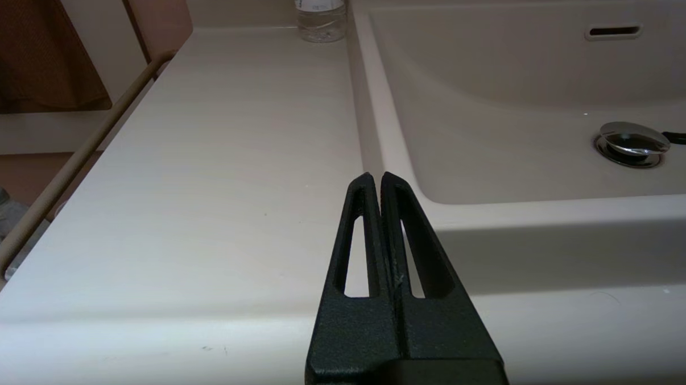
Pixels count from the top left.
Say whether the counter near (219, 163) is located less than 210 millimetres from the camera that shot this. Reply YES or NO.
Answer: NO
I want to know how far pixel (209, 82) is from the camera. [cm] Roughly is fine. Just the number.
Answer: 41
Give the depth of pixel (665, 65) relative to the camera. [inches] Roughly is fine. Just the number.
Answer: 17
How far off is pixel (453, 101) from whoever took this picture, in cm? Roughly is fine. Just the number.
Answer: 45
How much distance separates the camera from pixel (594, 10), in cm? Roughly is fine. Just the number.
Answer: 42
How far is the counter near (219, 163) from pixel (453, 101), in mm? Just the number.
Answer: 295
